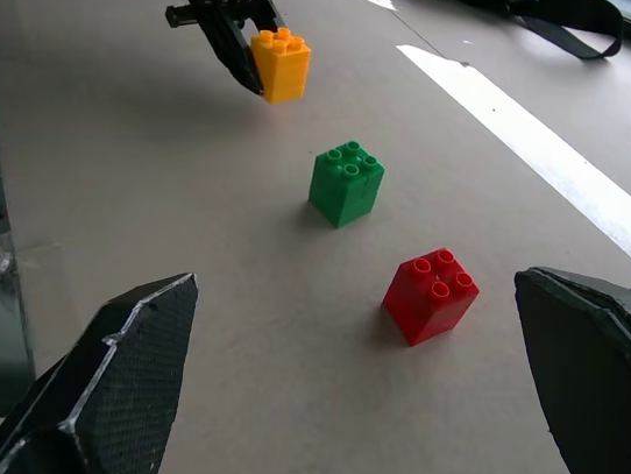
Prompt: point (596, 316) further than 100 mm from cam
Response: No

Prompt: In terms of distance from the camera, does point (360, 4) exceed point (445, 185)?
Response: Yes

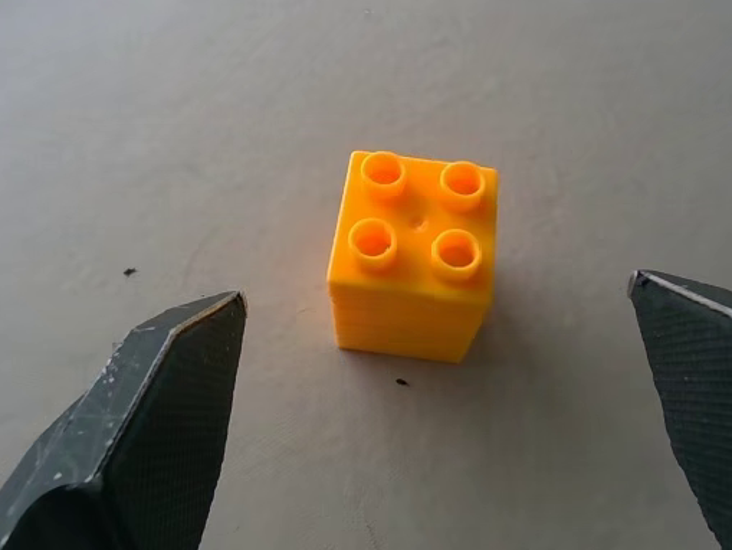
Prompt: point (98, 170) further than 300 mm from cam
Response: No

Prompt: In terms of distance from the camera, does point (314, 504) exceed point (632, 206)?
Response: No

